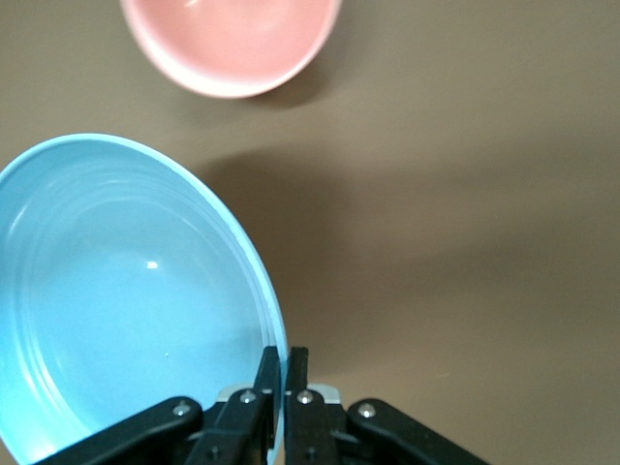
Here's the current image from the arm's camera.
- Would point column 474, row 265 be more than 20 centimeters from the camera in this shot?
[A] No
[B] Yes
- B
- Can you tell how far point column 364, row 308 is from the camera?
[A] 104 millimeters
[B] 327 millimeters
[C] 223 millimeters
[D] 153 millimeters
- B
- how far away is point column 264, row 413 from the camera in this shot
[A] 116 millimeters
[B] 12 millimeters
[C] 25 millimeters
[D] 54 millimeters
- A
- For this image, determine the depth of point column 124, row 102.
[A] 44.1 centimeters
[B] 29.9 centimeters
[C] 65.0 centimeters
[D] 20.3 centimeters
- B
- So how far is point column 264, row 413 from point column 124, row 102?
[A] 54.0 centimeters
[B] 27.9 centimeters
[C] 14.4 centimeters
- B
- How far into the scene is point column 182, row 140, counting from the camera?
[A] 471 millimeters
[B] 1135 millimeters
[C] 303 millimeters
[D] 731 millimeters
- C
